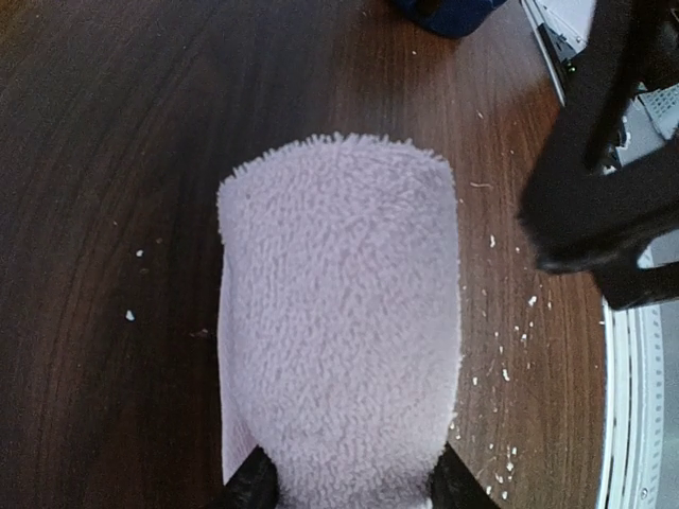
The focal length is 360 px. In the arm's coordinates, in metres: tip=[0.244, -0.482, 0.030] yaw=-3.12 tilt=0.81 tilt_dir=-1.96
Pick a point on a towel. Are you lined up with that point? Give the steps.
Towel: pixel (337, 329)
Going straight down, the gripper lands at: (352, 450)
Offset right in the picture ~ -0.016 m
Offset up in the picture ~ 0.031 m
Picture right, in the arm's axes = (cos(yaw), sin(yaw)) = (cos(-3.12), sin(-3.12)) = (-1.000, -0.022)
Picture up, in the arm's axes = (-sin(yaw), cos(yaw)) = (0.022, -1.000)
Move = offset right * picture right + offset up * picture up = -0.016 * (-1.000, -0.022) + 0.031 * (0.022, -1.000) = (0.017, -0.031) m
Target = tip + move = (0.244, -0.482) + (0.017, -0.031) = (0.261, -0.513) m
Distance to move = sqrt(0.017**2 + (-0.031)**2) = 0.035 m
Lined up (within 0.02 m)? 0.035 >= 0.02, so no
